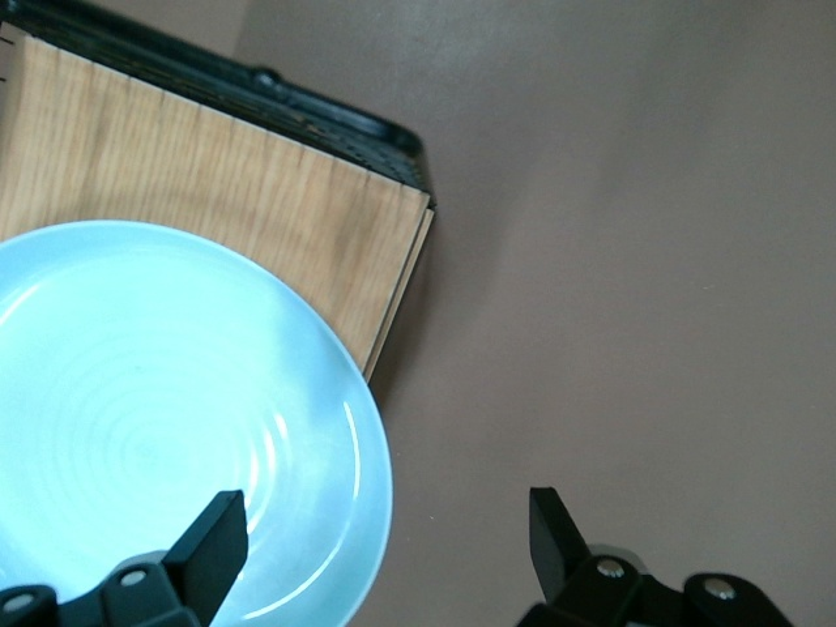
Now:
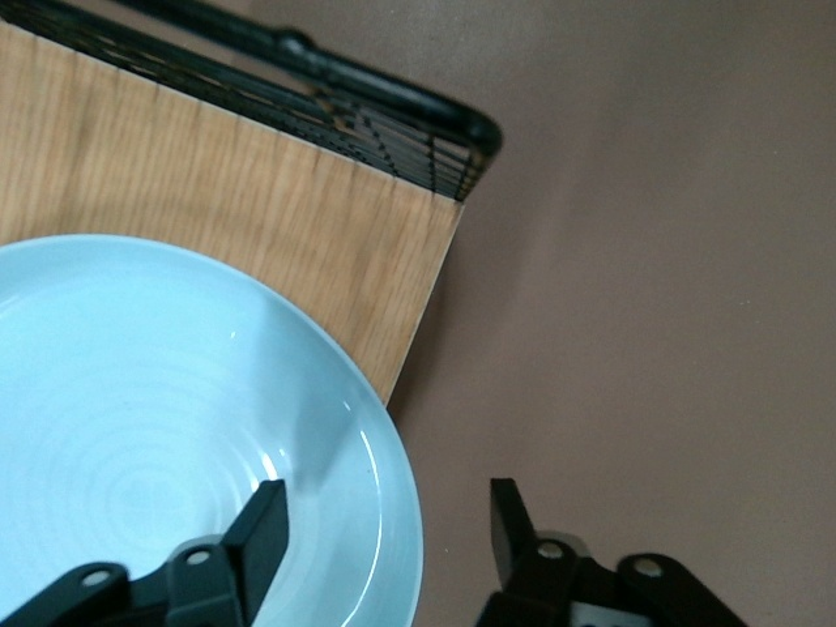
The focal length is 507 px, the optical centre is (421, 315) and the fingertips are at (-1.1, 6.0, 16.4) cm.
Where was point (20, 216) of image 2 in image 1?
[45, 205]
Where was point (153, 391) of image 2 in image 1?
[161, 356]
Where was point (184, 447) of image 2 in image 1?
[188, 406]
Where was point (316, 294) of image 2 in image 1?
[302, 272]
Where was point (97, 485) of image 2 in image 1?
[113, 439]
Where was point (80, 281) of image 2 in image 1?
[98, 261]
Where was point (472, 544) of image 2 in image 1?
[456, 512]
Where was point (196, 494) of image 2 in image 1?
[201, 447]
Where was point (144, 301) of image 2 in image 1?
[153, 278]
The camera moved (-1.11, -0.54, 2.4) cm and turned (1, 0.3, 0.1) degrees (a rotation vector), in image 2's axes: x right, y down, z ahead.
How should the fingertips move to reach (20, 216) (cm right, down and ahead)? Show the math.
In image 1: (45, 205)
Lens distortion: small
With the camera's turn undone = (45, 205) rotated by (-1, -0.3, -0.1) degrees = (42, 214)
Disparity in x = 42 - 20 = 22 px
Pixels from centre = 42 - 421 = -379 px
Depth = (focal length × move right - pixels from centre × move ahead) / disparity = (507 × (-1.11) - (-379) × 2.4) / 22 = (-562.77 - (-909.6)) / 22 = 346.83 / 22 = 15.8 cm
Right of the camera ≈ -12.7 cm
Down from the camera ≈ -3.1 cm
Offset = (right, down, depth) - fingertips = (-12.7, -3.1, 15.8) - (-1.1, 6.0, 16.4) = (-11.6, -9.1, -0.6) cm
Between the fingers? no
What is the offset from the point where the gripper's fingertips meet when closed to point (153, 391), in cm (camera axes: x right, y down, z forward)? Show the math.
In image 1: (161, 356)
Lens distortion: small
With the camera's turn undone = (161, 356) rotated by (-1, -0.3, -0.1) degrees = (157, 366)
Disparity in y = 366 - 391 = -25 px
Pixels from centre = 366 - 315 = 51 px
Depth = (focal length × move down - pixels from centre × move ahead) / disparity = (507 × (-0.54) - 51 × 2.4) / (-25) = (-273.78 - 122.4) / (-25) = -396.18 / (-25) = 15.8 cm
Right of the camera = (x - centre x) × depth / focal length = (153 - 421) × 15.8 / 507 = -8.4 cm
Down from the camera = (y - centre y) × depth / focal length = (391 - 315) × 15.8 / 507 = 2.4 cm
Offset = (right, down, depth) - fingertips = (-8.4, 2.4, 15.8) - (-1.1, 6.0, 16.4) = (-7.3, -3.6, -0.6) cm
Between the fingers? no
